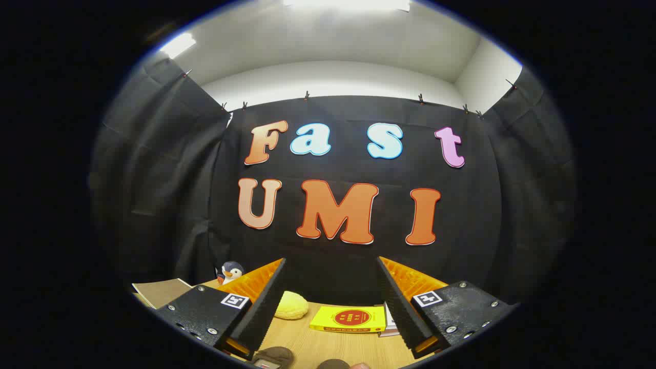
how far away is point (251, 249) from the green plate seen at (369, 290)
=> This image doesn't seem to have a green plate in it.
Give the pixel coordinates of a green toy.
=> I don't see a green toy.
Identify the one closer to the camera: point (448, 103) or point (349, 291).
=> point (349, 291)
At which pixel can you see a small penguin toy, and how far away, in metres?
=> (230, 271), 0.536 m
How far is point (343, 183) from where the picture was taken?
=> 0.838 m
